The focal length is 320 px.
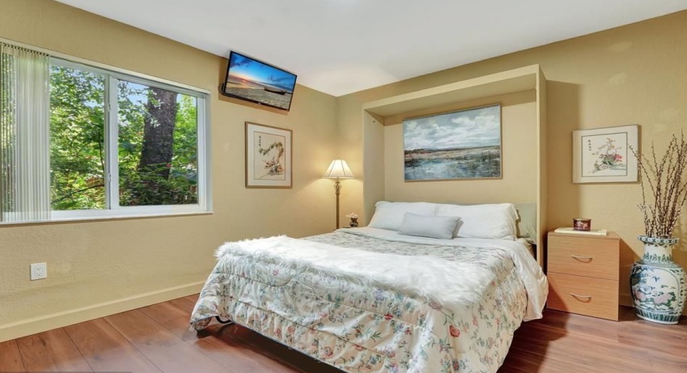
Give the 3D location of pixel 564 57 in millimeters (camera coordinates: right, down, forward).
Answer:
(1945, -1141, 2881)

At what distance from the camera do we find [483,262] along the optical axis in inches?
71.5

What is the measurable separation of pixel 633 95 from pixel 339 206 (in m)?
3.11

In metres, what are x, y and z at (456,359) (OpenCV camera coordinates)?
(0.44, 0.68, 1.24)

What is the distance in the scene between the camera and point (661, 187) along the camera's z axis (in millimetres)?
2525

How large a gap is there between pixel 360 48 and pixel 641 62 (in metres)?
2.24

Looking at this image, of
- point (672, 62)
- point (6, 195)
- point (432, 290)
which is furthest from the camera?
point (672, 62)

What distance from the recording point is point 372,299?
1447mm

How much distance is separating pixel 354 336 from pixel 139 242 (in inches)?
82.4

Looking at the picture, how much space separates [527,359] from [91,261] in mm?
3017

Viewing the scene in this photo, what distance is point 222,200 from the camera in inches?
125

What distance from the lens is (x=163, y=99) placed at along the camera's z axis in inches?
114

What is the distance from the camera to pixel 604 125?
8.92 feet

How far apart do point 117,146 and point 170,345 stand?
64.7 inches

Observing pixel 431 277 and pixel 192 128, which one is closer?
pixel 431 277

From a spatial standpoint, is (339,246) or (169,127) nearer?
(339,246)

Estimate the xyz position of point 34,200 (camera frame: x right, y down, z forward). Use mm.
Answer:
(-2098, 94, 2118)

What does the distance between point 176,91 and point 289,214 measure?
173 cm

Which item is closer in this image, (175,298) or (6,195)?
(6,195)

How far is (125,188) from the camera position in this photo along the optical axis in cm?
263

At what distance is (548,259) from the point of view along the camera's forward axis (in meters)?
2.56

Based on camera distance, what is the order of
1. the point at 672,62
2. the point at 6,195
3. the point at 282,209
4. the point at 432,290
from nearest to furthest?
1. the point at 432,290
2. the point at 6,195
3. the point at 672,62
4. the point at 282,209

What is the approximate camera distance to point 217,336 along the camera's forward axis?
209 centimetres
